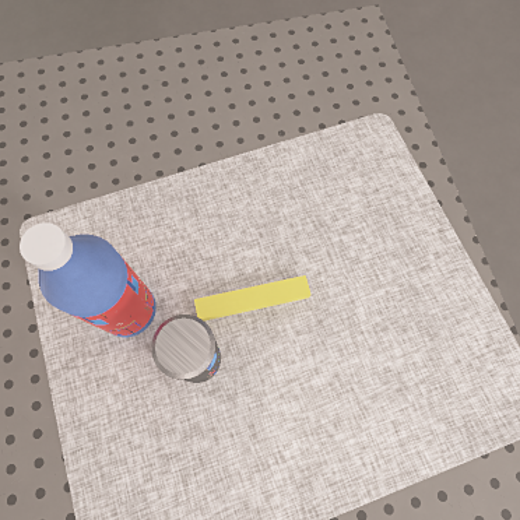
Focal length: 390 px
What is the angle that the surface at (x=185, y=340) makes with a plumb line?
~90 degrees
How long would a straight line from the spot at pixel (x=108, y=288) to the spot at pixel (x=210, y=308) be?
~157 mm
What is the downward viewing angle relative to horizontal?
~71 degrees
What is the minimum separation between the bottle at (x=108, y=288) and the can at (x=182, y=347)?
~43 mm
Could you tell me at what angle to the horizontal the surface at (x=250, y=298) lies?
~0 degrees
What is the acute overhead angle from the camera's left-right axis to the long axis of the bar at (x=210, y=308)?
~14 degrees
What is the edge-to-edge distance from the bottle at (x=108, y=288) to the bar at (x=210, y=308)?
~47 mm
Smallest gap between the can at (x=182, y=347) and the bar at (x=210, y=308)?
~16 mm
